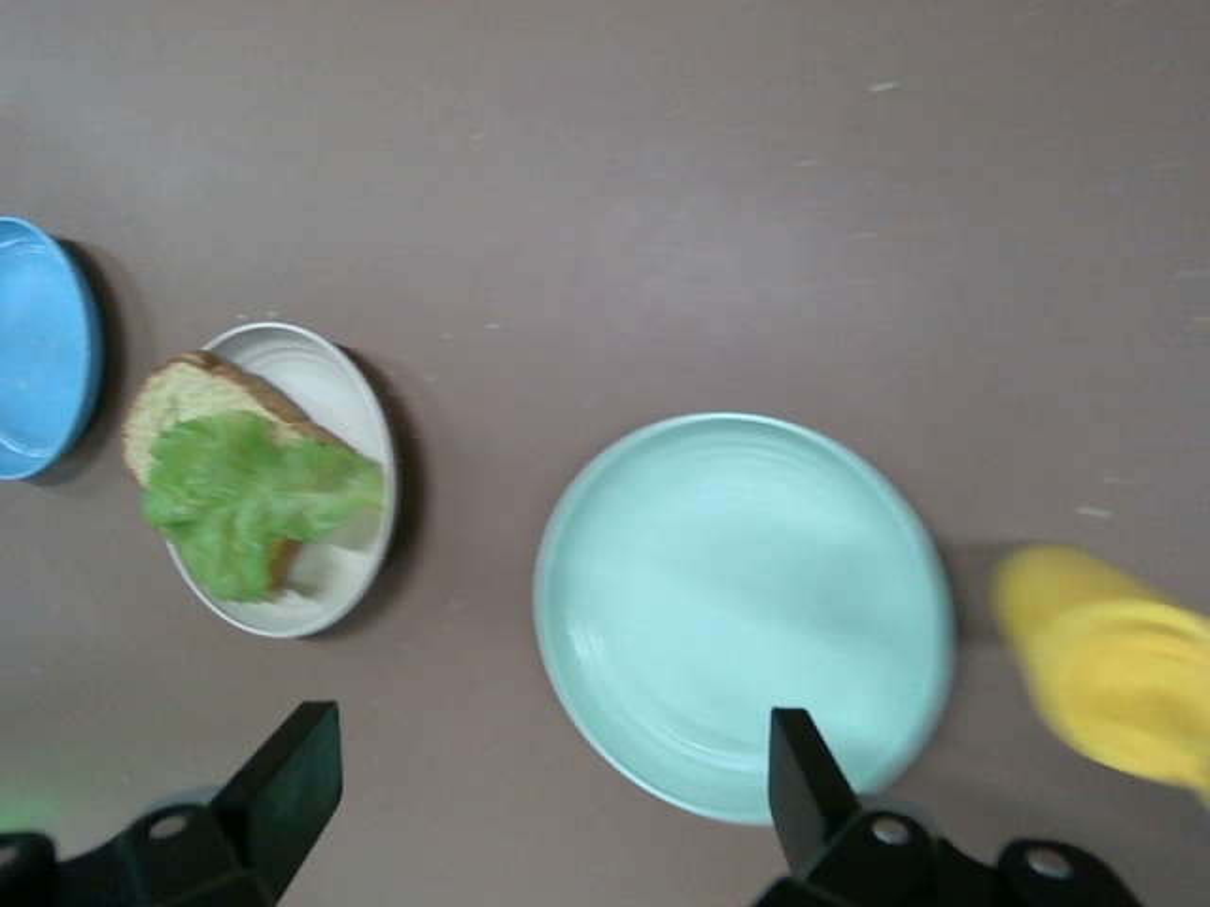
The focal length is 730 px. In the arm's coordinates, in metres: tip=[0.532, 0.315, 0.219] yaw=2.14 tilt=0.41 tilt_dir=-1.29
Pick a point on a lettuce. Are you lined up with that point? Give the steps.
Lettuce: at (246, 494)
Where the gripper would land: (751, 572)
Gap right in the picture ≈ -0.310 m
Gap up in the picture ≈ 0.039 m
Picture right, in the arm's axes = (cos(yaw), sin(yaw)) = (cos(2.14), sin(2.14)) = (-0.539, 0.842)
Picture up, in the arm's axes = (-sin(yaw), cos(yaw)) = (-0.842, -0.539)
Move = gap right * picture right + gap up * picture up = -0.310 * (-0.539, 0.842) + 0.039 * (-0.842, -0.539) = (0.134, -0.282) m
Target = tip + move = (0.532, 0.315) + (0.134, -0.282) = (0.666, 0.033) m
Distance to move = sqrt(0.134^2 + (-0.282)^2) = 0.312 m
Lined up (within 0.02 m)? 0.312 >= 0.02, so no
